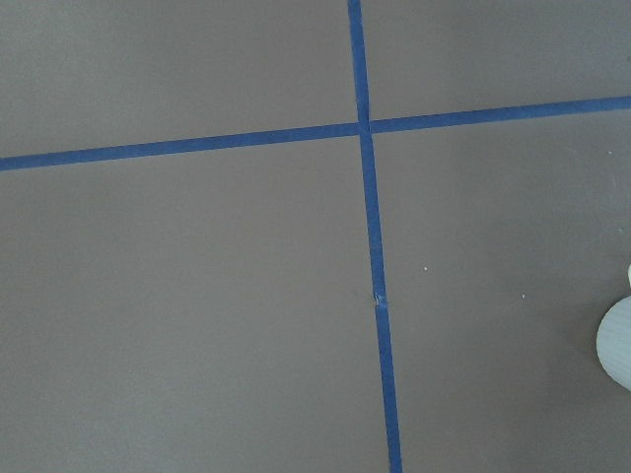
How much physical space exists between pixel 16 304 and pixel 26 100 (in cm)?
16.1

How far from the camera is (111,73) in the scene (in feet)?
1.163

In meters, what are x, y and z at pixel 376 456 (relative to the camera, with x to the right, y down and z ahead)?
(0.047, 0.172, 0.362)

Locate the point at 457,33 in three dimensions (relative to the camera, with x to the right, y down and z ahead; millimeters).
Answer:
(108, -158, 349)

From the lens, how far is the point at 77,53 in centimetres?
35.4

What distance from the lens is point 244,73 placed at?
0.353 metres

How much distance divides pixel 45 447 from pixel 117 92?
0.949 ft

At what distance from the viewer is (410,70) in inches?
13.82

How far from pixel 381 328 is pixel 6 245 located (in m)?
0.303

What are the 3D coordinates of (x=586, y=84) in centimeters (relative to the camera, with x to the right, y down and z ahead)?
(20.7, -11.9, 34.9)

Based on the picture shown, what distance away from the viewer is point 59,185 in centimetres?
35.9

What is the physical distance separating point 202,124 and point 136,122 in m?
0.052

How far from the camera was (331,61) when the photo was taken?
0.352m

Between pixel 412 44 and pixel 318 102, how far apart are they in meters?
0.084

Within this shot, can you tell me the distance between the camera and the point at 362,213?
0.356 metres

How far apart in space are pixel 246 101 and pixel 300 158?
60 mm

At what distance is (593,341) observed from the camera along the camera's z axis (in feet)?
1.174

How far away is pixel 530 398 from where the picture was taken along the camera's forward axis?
1.181 ft
